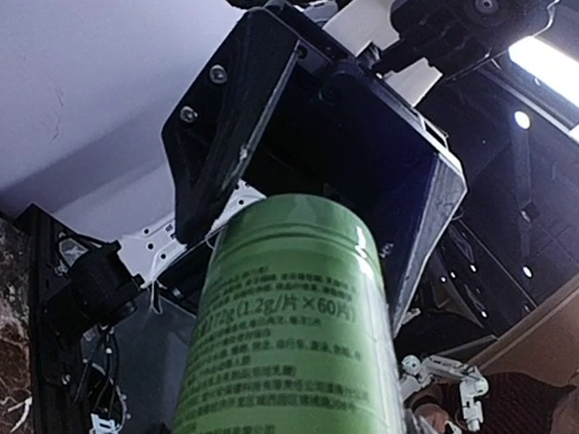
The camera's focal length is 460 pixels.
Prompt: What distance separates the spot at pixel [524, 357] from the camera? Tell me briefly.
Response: Somewhere near 86.9 in.

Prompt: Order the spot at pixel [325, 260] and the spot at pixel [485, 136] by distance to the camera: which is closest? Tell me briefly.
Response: The spot at pixel [325, 260], I think.

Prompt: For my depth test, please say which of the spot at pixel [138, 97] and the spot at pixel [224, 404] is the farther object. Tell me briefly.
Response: the spot at pixel [138, 97]

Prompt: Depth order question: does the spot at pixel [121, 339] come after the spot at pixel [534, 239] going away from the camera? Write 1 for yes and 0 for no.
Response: 0

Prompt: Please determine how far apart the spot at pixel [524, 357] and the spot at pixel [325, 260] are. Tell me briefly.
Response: Estimated: 101.8 in.

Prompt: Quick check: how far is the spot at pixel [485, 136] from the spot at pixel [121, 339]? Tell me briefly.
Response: 27.4 in or so.

